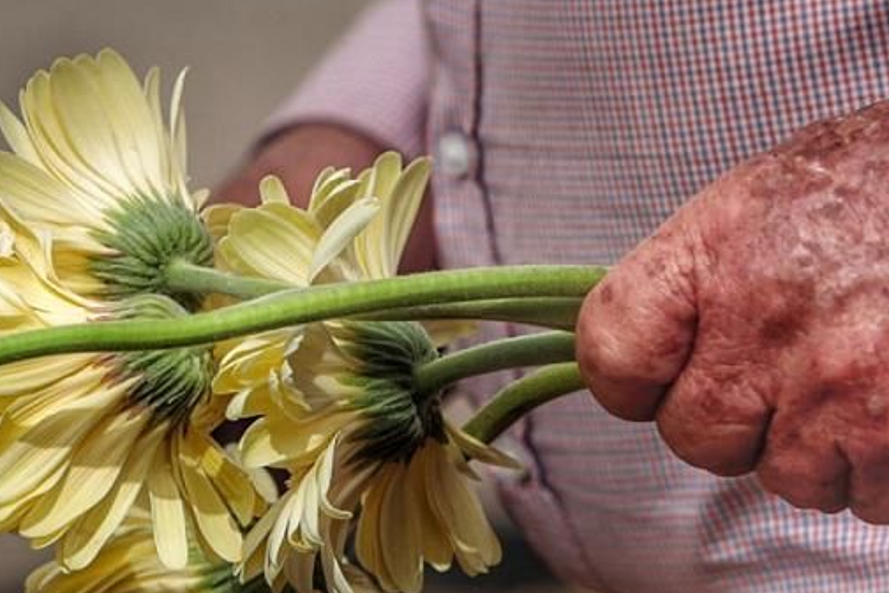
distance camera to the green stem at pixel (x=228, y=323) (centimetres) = 81.3
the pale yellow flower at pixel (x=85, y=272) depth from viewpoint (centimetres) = 85.9
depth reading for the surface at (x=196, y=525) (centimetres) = 86.2
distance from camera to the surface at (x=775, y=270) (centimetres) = 85.0
